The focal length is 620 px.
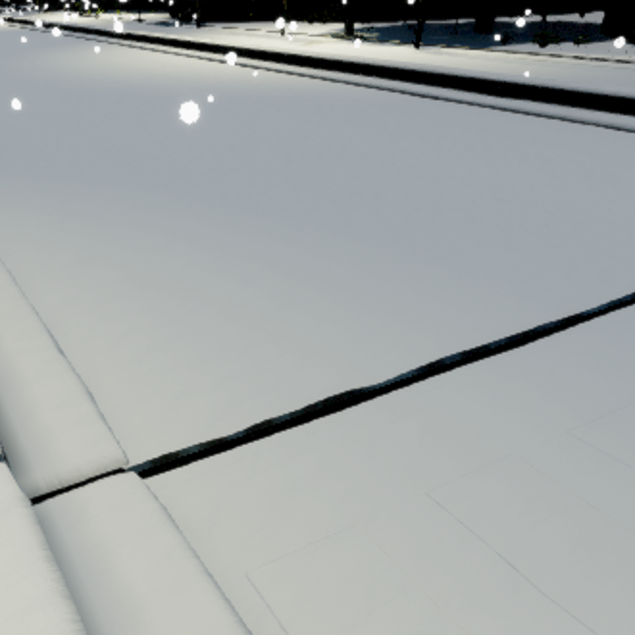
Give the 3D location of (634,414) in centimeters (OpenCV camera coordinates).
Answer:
(121, 40, 264)

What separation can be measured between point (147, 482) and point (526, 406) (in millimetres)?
1525

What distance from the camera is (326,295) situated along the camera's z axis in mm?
3501

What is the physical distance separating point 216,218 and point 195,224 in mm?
202

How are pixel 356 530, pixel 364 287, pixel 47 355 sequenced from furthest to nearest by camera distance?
pixel 364 287
pixel 47 355
pixel 356 530

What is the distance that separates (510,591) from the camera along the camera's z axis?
1.77 meters

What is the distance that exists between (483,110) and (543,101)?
0.69 metres

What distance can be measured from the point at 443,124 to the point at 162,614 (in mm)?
7195

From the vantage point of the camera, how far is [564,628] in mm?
1669

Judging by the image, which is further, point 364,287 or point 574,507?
point 364,287

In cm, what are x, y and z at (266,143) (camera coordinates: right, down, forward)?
(-60, -181, 687)

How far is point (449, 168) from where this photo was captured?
5.98 metres

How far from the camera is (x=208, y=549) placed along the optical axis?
5.88 ft

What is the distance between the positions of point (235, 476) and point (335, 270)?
1919 millimetres

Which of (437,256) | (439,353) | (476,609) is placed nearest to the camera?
(476,609)

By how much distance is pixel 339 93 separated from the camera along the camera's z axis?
9.89m

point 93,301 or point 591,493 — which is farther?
point 93,301

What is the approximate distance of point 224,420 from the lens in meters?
2.39

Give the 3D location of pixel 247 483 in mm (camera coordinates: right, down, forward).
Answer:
(-245, 577, 2059)

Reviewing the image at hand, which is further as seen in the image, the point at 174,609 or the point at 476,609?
the point at 476,609

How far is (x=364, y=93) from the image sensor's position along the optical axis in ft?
32.5

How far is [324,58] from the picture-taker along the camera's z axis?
11.7 m

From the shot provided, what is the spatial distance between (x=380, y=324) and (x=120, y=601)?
2021 mm
